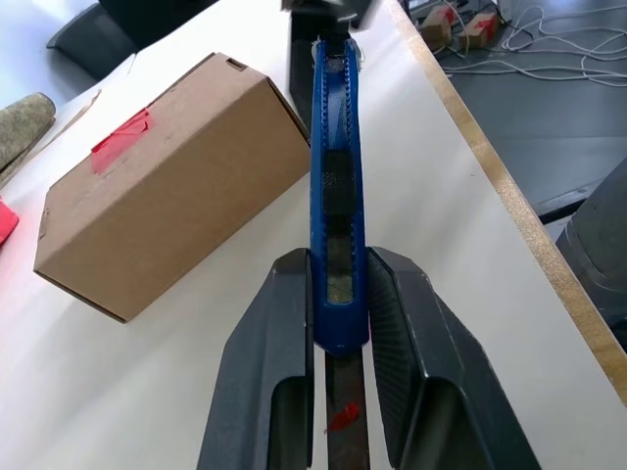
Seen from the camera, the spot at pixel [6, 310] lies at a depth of 34 cm.
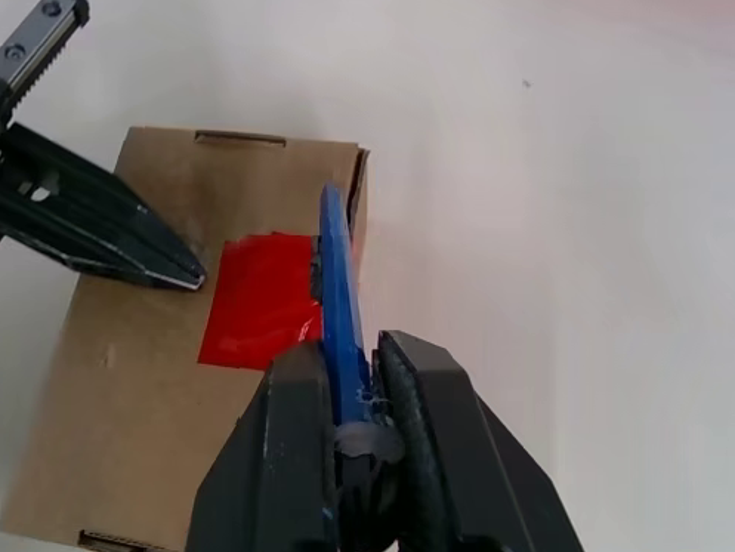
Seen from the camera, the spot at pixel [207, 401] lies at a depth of 17 cm.
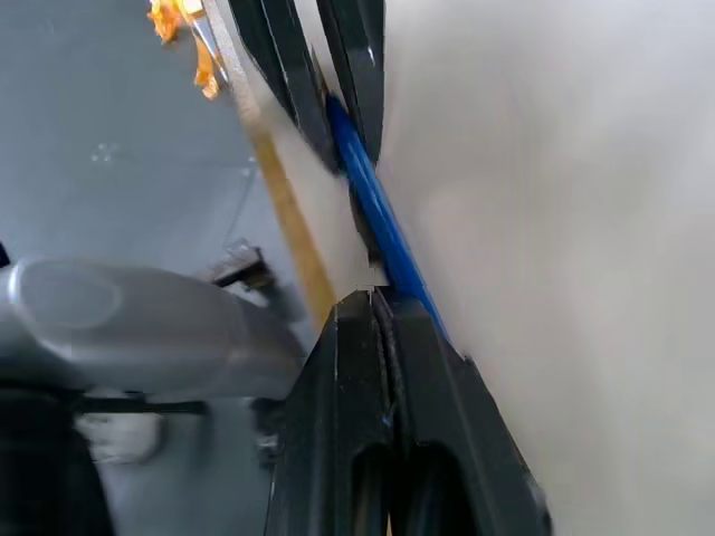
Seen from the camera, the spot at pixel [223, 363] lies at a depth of 37 cm.
